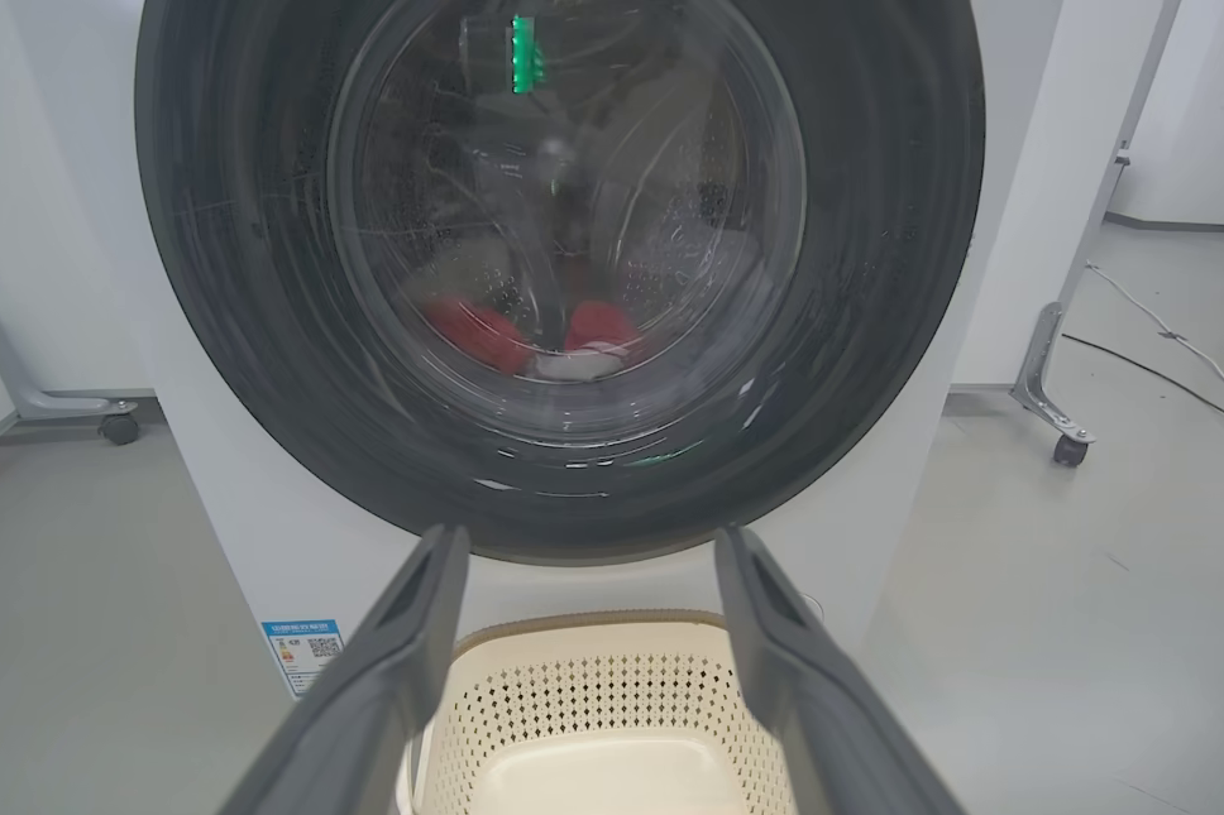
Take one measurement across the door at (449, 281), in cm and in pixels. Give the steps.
True size ≈ 44.6 cm
Opposite edges: (170, 281), (956, 281)
Size in pixels = 956 - 170 = 786 px
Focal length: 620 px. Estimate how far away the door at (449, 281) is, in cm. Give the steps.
Depth = focal length * true size / size in pixels = 620 * 44.6 / 786 = 35.2 cm
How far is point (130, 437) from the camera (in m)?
0.992
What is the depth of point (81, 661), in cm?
63.3
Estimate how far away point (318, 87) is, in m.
0.324
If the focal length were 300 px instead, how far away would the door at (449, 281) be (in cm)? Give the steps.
Depth = focal length * true size / size in pixels = 300 * 44.6 / 786 = 17.0 cm
